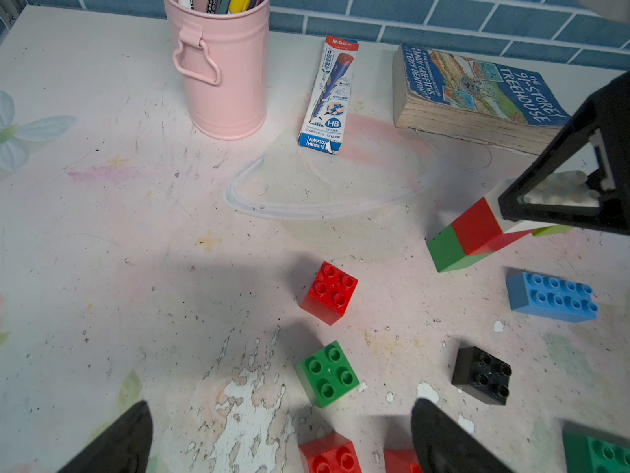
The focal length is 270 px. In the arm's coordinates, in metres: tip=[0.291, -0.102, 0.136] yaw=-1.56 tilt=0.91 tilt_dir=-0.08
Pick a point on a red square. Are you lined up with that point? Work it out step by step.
Red square: at (333, 286)
Where the gripper would land if lowered straight down: (262, 392)
Gap right in the image ≈ 0.053 m
Gap up in the image ≈ 0.072 m
Image right, in the arm's axes = (cos(yaw), sin(yaw)) = (cos(-1.56), sin(-1.56)) = (0.011, -1.000)
Image up, in the arm's axes = (-sin(yaw), cos(yaw)) = (1.000, 0.011)
Move = gap right × image right + gap up × image up = 0.053 × (0.011, -1.000) + 0.072 × (1.000, 0.011) = (0.073, -0.052) m
New position = tip + move = (0.291, -0.102) + (0.073, -0.052) = (0.364, -0.154) m
Length of the move = √(0.073² + (-0.052)²) = 0.090 m
Lined up (within 0.02 m)? 0.090 ≥ 0.02, so no
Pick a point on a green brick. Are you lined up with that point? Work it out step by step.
Green brick: at (327, 377)
Where the gripper would land if lowered straight down: (262, 392)
Gap right in the image ≈ 0.043 m
Gap up in the image ≈ 0.011 m
Image right, in the arm's axes = (cos(yaw), sin(yaw)) = (cos(-1.56), sin(-1.56)) = (0.011, -1.000)
Image up, in the arm's axes = (-sin(yaw), cos(yaw)) = (1.000, 0.011)
Move = gap right × image right + gap up × image up = 0.043 × (0.011, -1.000) + 0.011 × (1.000, 0.011) = (0.011, -0.043) m
New position = tip + move = (0.291, -0.102) + (0.011, -0.043) = (0.302, -0.145) m
Length of the move = √(0.011² + (-0.043)²) = 0.044 m
Lined up (within 0.02 m)? 0.044 ≥ 0.02, so no
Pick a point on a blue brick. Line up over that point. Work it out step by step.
Blue brick: at (543, 296)
Where the gripper would land if lowered straight down: (262, 392)
Gap right in the image ≈ 0.253 m
Gap up in the image ≈ 0.074 m
Image right, in the arm's axes = (cos(yaw), sin(yaw)) = (cos(-1.56), sin(-1.56)) = (0.011, -1.000)
Image up, in the arm's axes = (-sin(yaw), cos(yaw)) = (1.000, 0.011)
Move = gap right × image right + gap up × image up = 0.253 × (0.011, -1.000) + 0.074 × (1.000, 0.011) = (0.077, -0.252) m
New position = tip + move = (0.291, -0.102) + (0.077, -0.252) = (0.368, -0.354) m
Length of the move = √(0.077² + (-0.252)²) = 0.264 m
Lined up already (within 0.02 m)? 0.264 ≥ 0.02, so no
